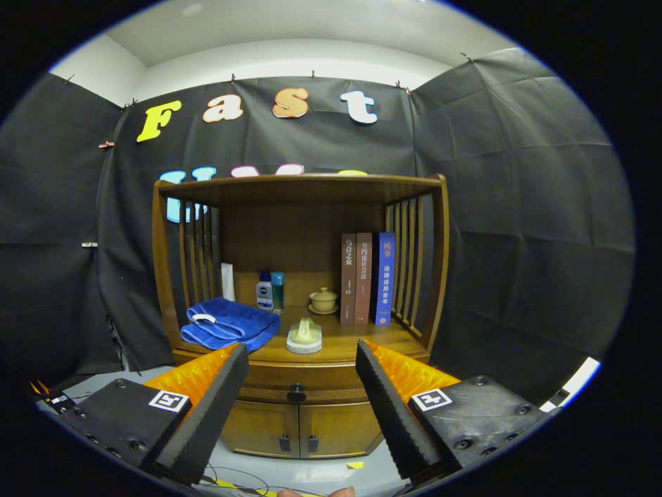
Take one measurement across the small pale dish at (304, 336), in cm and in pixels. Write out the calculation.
Actual span: about 7.1 cm
Opposite edges: (287, 335), (322, 335)
Apparent span = 322 - 287 = 35 px
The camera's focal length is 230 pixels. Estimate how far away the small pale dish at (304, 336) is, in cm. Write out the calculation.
Depth = focal length * actual span / apparent span = 230 * 7.1 / 35 = 46.7 cm
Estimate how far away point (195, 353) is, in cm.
39.2
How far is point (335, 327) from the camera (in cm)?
54.1
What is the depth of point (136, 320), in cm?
104.5
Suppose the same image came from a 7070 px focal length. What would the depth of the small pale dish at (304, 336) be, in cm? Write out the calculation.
Depth = focal length * actual span / apparent span = 7070 * 7.1 / 35 = 1434.2 cm
